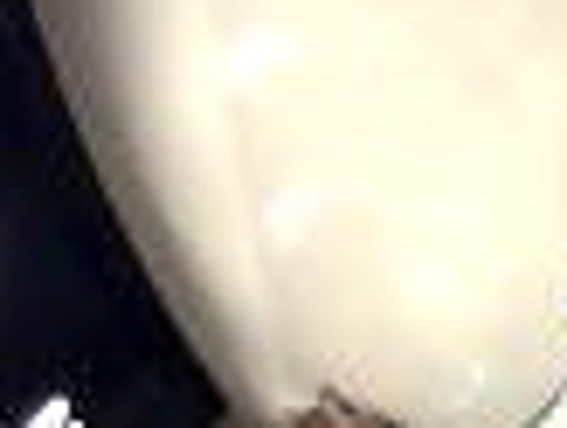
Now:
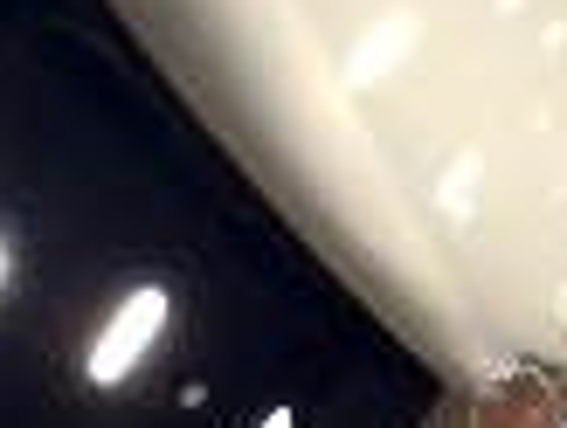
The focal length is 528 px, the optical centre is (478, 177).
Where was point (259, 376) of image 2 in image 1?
[44, 356]
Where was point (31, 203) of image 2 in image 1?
out of view
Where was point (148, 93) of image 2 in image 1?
[11, 28]
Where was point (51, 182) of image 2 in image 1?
out of view
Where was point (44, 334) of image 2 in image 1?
out of view
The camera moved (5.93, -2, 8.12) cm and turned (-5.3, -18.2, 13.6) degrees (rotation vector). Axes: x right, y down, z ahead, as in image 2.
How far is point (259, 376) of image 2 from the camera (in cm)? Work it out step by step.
In image 1: (44, 356)
Lens distortion: too large to triangulate
Estimated depth ≈ 436.6 cm
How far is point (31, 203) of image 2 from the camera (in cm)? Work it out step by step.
In image 1: out of view, so can't triangulate
Estimated depth ≈ 265.3 cm
